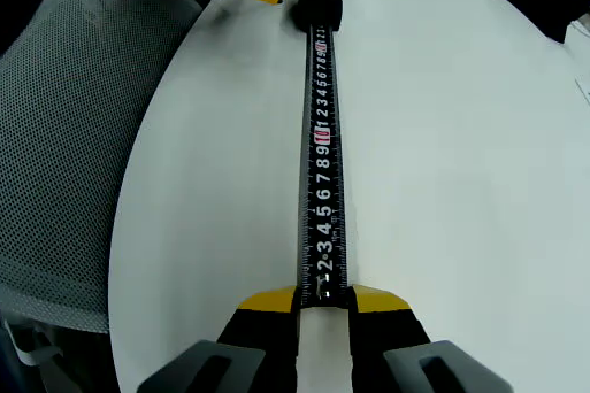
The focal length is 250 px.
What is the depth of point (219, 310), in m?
0.123
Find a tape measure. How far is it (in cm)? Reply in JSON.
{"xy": [323, 278], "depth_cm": 11.7}
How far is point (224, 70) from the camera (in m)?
0.210
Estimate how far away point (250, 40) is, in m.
0.229
